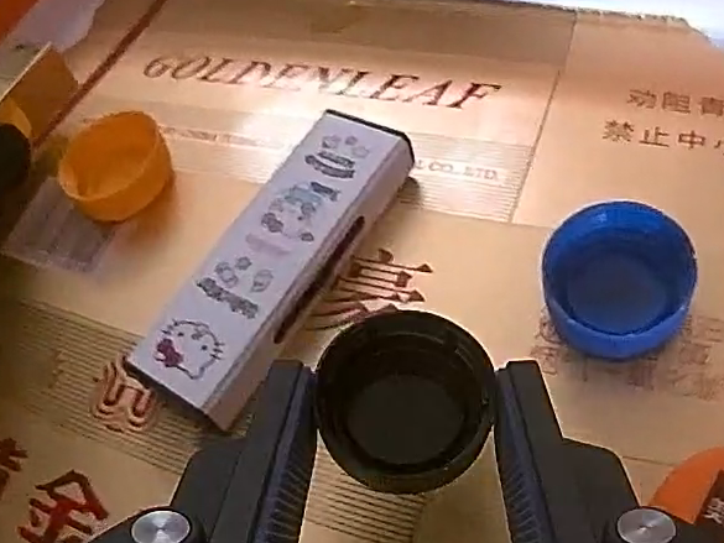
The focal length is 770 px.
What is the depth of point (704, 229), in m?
0.161
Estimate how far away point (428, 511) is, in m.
0.133
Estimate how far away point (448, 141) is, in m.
0.192
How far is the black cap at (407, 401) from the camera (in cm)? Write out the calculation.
True size ≈ 3.0 cm
Edge pixels: (407, 312), (407, 494)
Size in the image = 494 - 312 = 182 px
Distance from the camera = focal length × true size / size in the image = 770 × 3.0 / 182 = 12.7 cm
